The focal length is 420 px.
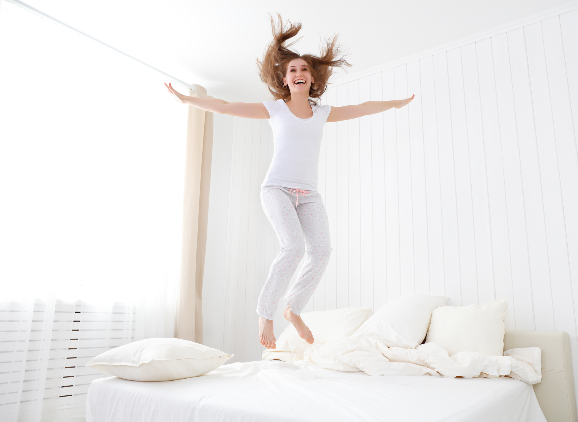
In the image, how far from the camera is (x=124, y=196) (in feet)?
10.2

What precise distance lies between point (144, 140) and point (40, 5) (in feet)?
3.53

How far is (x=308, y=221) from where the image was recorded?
2021mm

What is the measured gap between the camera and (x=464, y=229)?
2.79 metres

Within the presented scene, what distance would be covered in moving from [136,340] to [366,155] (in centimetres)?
224

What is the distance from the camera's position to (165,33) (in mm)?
3076

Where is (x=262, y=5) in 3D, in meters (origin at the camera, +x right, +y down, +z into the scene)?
(-0.17, -1.36, 2.76)

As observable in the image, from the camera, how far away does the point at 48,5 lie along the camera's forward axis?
2.75 metres

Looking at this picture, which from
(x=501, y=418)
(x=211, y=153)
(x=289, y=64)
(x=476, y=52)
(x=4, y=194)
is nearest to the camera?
(x=501, y=418)

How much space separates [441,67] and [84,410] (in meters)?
3.38

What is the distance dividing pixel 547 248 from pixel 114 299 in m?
2.84

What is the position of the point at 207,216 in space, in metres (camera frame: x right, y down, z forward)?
(-0.70, 0.05, 3.59)

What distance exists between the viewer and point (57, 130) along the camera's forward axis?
2734 mm

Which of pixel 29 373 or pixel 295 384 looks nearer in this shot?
pixel 295 384

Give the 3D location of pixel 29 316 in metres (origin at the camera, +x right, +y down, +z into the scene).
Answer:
(-1.50, 0.61, 2.41)

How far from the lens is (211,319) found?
368cm

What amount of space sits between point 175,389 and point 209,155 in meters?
2.36

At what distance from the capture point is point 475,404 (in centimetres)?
143

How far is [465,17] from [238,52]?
1653 millimetres

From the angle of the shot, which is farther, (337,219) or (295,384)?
(337,219)

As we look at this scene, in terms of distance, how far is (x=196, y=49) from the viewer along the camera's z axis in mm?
3268

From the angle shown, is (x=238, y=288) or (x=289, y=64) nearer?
(x=289, y=64)

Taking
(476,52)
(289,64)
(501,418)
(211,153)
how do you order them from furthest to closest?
1. (211,153)
2. (476,52)
3. (289,64)
4. (501,418)
